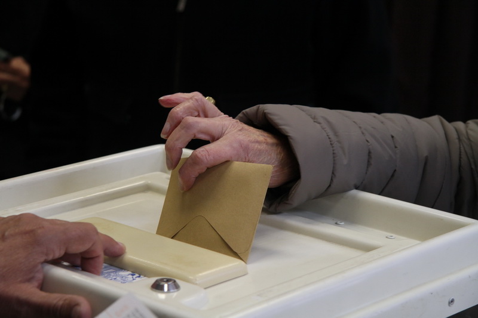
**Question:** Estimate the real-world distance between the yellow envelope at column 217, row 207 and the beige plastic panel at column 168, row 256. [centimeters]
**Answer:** roughly 8.5cm

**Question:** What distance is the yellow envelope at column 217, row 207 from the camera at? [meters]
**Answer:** Approximately 0.886m.

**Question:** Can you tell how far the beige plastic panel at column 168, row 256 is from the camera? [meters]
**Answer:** I'd say 0.822m.

